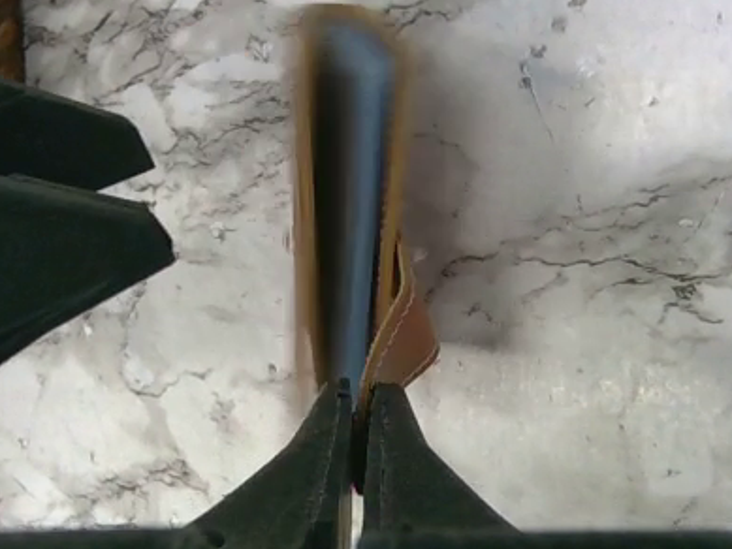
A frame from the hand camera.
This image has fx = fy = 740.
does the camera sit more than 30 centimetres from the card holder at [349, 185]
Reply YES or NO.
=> NO.
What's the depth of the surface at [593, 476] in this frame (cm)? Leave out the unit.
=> 21.2
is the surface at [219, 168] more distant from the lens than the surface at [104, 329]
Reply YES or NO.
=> NO.
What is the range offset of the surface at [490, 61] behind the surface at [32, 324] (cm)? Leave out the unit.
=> 6.1
